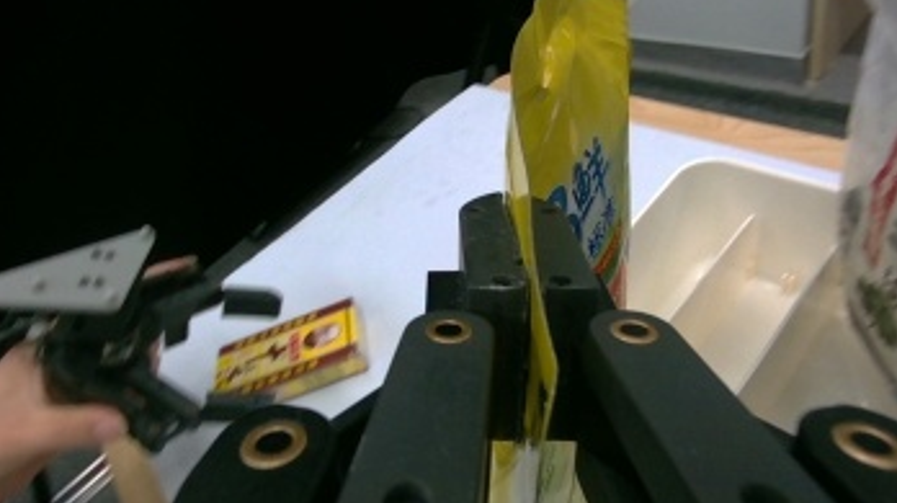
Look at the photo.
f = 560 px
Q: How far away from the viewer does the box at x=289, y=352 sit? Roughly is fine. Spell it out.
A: Forty-three centimetres.
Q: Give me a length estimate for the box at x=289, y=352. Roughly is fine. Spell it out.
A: Twelve centimetres.
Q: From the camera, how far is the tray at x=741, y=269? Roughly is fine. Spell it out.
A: Thirty-five centimetres.
